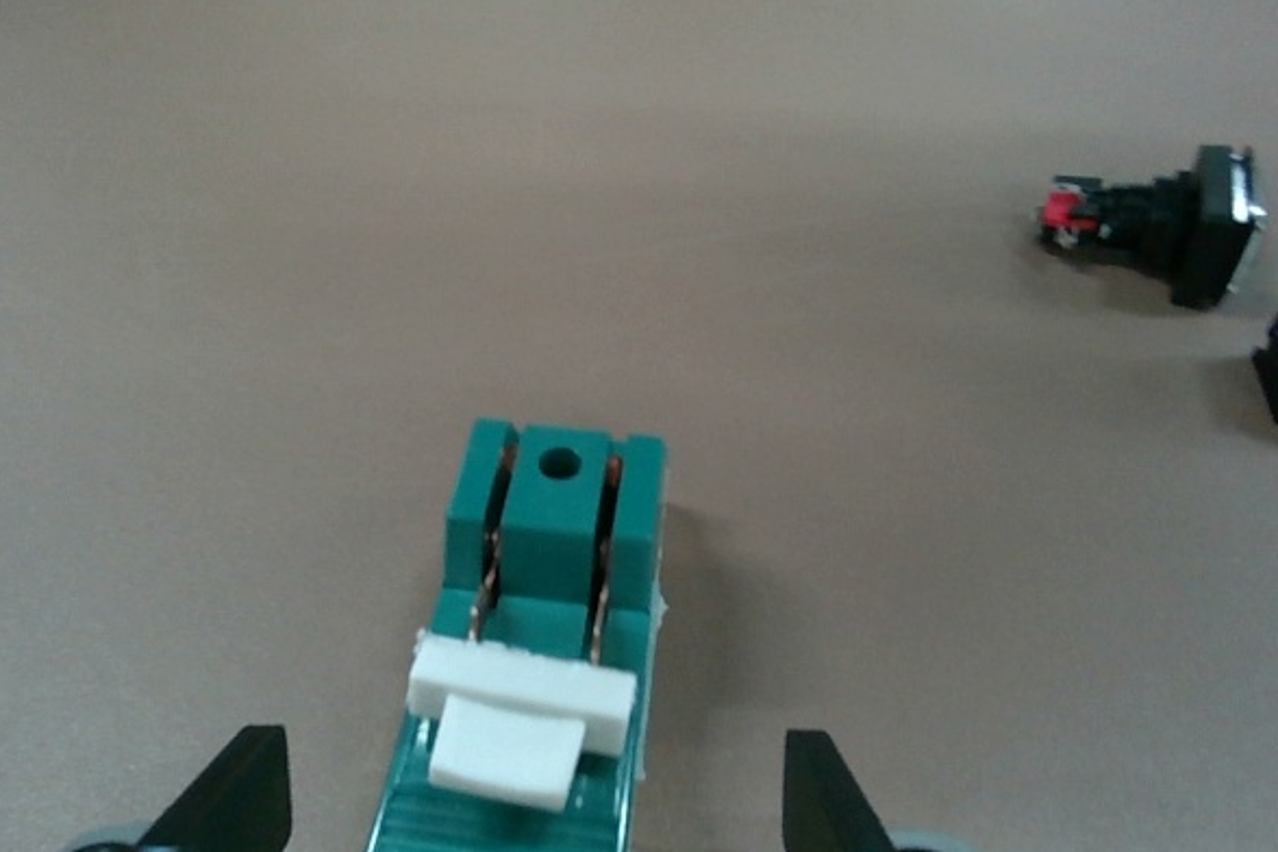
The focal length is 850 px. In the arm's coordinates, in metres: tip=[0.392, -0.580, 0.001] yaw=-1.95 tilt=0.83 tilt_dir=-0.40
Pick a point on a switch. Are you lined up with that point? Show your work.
Switch: pixel (542, 540)
Spot straight below the gripper: (536, 777)
Error right in the picture ≈ 0.002 m
Error up in the picture ≈ 0.032 m
Picture right, in the arm's axes = (cos(yaw), sin(yaw)) = (cos(-1.95), sin(-1.95)) = (-0.370, -0.929)
Picture up, in the arm's axes = (-sin(yaw), cos(yaw)) = (0.929, -0.370)
Move = error right * picture right + error up * picture up = 0.002 * (-0.370, -0.929) + 0.032 * (0.929, -0.370) = (0.029, -0.014) m
Goal = tip + move = (0.392, -0.580) + (0.029, -0.014) = (0.421, -0.594) m
Distance to move = sqrt(0.029^2 + (-0.014)^2) = 0.032 m
Lined up (within 0.02 m)? 0.032 >= 0.02, so no
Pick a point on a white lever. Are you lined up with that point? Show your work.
White lever: pixel (514, 713)
Spot straight below the gripper: (536, 777)
Error right in the picture ≈ -0.002 m
Error up in the picture ≈ -0.003 m
Picture right, in the arm's axes = (cos(yaw), sin(yaw)) = (cos(-1.95), sin(-1.95)) = (-0.370, -0.929)
Picture up, in the arm's axes = (-sin(yaw), cos(yaw)) = (0.929, -0.370)
Move = error right * picture right + error up * picture up = -0.002 * (-0.370, -0.929) + (-0.003) * (0.929, -0.370) = (-0.002, 0.003) m
Goal = tip + move = (0.392, -0.580) + (-0.002, 0.003) = (0.390, -0.577) m
Distance to move = sqrt((-0.002)^2 + 0.003^2) = 0.004 m
Lined up (within 0.02 m)? 0.004 < 0.02, so yes
